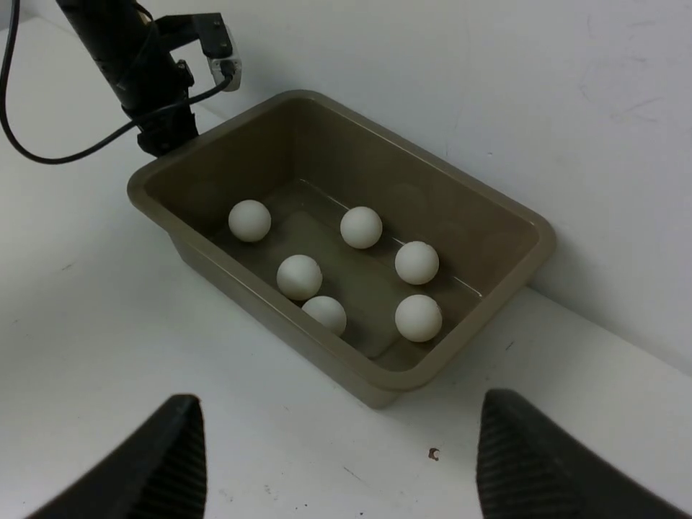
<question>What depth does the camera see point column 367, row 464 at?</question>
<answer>49.2 cm</answer>
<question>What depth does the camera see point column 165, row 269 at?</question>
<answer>60.7 cm</answer>
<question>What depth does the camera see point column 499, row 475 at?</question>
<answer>10.8 cm</answer>
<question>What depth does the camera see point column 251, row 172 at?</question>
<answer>66.5 cm</answer>
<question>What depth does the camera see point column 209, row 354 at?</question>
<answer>54.7 cm</answer>
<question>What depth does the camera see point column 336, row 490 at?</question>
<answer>47.6 cm</answer>
